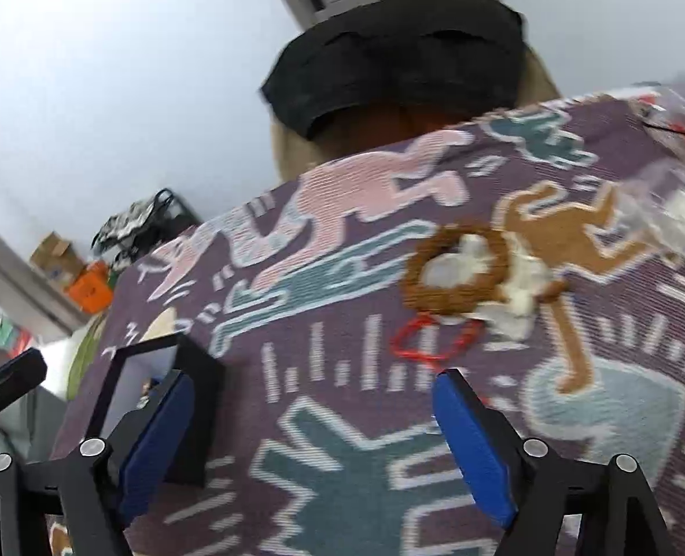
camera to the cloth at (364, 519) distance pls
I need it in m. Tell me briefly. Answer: Around 0.17 m.
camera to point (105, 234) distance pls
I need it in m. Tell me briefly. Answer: Around 1.68 m.
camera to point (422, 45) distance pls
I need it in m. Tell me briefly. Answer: Around 0.48 m.
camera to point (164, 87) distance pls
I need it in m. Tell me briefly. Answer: Around 1.35 m.
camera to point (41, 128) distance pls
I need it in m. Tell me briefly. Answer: Around 1.35 m.
